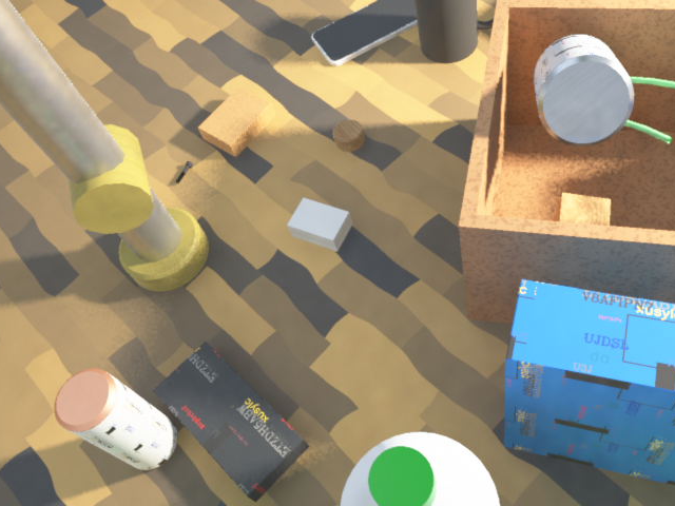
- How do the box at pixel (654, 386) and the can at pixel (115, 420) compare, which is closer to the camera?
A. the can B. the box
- B
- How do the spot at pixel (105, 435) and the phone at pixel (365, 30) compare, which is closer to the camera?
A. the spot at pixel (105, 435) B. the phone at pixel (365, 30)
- A
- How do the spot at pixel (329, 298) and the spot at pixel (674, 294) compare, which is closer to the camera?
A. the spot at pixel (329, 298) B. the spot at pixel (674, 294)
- B
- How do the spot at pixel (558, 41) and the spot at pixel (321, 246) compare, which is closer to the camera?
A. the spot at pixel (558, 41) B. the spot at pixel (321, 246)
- A
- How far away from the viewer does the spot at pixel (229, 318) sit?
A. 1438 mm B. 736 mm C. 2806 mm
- B
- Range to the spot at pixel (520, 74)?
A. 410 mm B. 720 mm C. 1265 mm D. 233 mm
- B
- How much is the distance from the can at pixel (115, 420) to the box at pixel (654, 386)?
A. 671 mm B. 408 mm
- B
